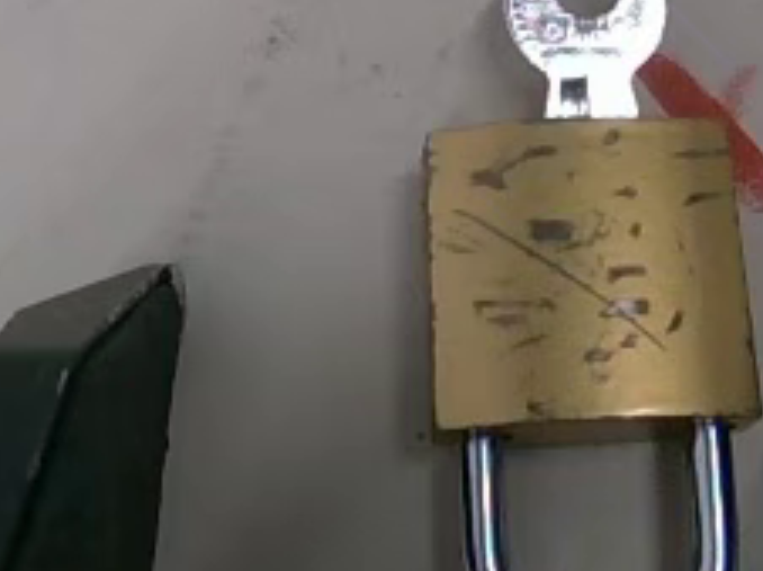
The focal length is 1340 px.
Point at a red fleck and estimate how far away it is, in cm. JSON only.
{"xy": [761, 190], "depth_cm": 10.2}
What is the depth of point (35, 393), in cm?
7.8
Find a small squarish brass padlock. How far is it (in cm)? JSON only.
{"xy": [582, 224], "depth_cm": 9.4}
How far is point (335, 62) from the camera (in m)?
0.10
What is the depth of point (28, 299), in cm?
9.9
